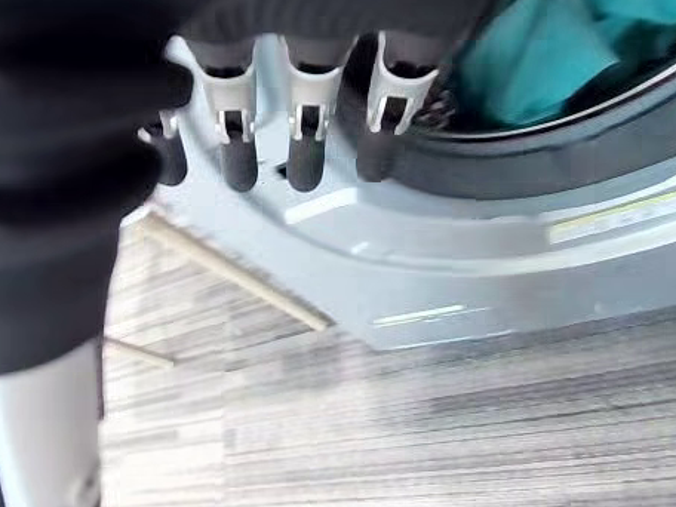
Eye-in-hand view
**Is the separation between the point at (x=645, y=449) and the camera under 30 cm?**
no

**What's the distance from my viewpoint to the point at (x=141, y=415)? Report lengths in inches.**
about 29.3 in

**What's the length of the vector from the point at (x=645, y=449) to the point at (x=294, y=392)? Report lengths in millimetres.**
about 388 mm

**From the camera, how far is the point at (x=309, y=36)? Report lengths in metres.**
about 0.080 m

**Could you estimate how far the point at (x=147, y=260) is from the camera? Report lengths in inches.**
about 33.9 in

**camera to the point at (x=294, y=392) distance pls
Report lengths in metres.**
about 0.627 m

